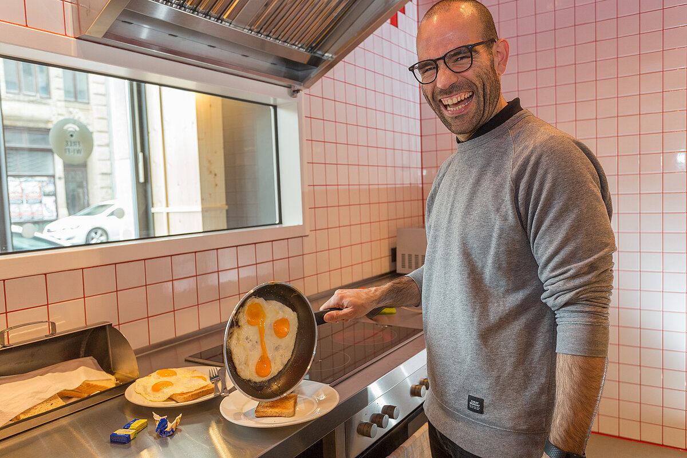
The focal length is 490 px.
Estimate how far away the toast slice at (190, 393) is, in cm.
114.4
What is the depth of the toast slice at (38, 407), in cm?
107.0
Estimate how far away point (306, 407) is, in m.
1.103
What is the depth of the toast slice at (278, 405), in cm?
106.1
